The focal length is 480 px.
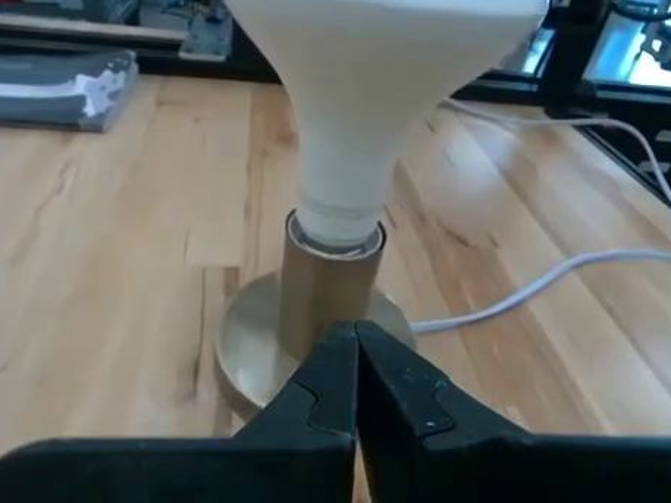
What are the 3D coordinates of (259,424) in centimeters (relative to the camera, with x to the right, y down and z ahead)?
(-1.0, 2.3, 6.1)

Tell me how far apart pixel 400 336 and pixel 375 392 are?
0.157 meters

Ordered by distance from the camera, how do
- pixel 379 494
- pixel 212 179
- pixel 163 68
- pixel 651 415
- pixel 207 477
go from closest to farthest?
pixel 207 477
pixel 379 494
pixel 651 415
pixel 212 179
pixel 163 68

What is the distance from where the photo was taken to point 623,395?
0.805 feet

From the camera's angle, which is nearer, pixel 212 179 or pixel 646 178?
pixel 212 179

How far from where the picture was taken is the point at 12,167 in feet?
1.094

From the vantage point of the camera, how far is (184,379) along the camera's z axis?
0.706 feet

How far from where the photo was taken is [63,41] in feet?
1.676

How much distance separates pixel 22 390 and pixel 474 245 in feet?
0.911

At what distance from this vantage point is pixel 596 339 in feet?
0.905

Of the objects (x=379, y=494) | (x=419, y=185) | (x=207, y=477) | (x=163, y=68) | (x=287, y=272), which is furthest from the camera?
(x=163, y=68)

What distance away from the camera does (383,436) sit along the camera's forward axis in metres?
0.076

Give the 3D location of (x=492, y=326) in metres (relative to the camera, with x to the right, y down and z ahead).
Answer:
(0.089, 0.043, 0.273)

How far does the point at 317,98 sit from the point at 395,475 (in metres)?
0.103

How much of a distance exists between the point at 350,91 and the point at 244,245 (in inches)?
7.24

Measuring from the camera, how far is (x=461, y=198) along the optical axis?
38.5 cm

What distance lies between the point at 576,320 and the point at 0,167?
40.0 centimetres

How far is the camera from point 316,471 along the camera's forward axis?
0.117 feet

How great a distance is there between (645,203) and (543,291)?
0.193 meters

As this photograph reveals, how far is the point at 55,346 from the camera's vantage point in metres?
0.218

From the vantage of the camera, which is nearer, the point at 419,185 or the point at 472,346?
the point at 472,346

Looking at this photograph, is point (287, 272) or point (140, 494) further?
point (287, 272)

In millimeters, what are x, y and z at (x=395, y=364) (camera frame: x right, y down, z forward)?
(10, 19, 80)
